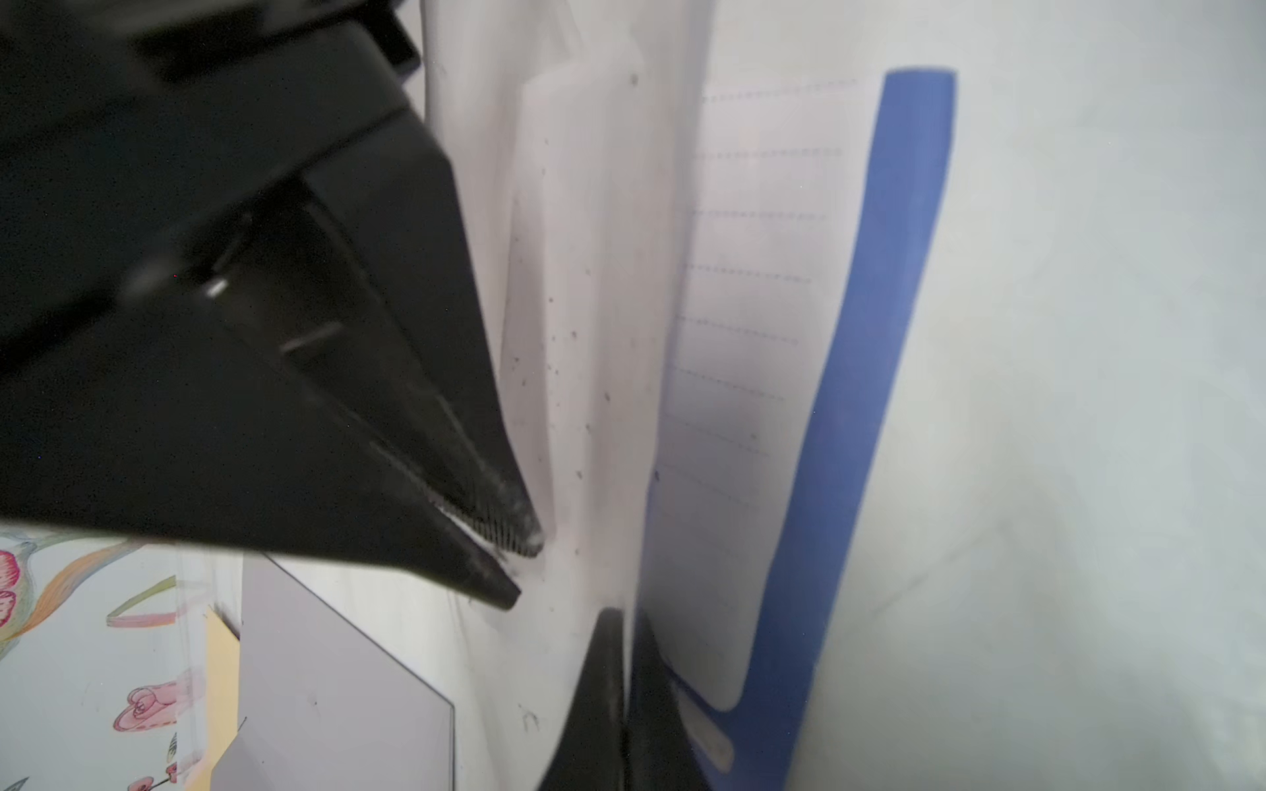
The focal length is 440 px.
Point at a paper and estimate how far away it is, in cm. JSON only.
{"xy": [784, 141], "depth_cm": 7.6}
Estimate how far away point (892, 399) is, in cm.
6.9
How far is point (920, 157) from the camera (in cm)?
6.5
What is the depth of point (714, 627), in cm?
8.8
